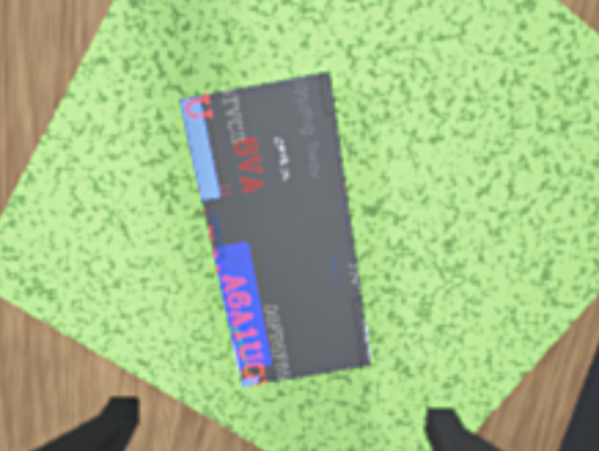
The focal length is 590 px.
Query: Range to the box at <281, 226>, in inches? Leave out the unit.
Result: 12.6
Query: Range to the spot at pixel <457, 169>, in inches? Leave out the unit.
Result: 15.4
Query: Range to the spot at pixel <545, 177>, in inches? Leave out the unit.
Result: 15.5
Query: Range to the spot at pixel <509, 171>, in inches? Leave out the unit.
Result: 15.4
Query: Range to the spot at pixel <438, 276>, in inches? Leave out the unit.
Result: 15.9
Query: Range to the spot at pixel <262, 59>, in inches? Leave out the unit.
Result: 14.7
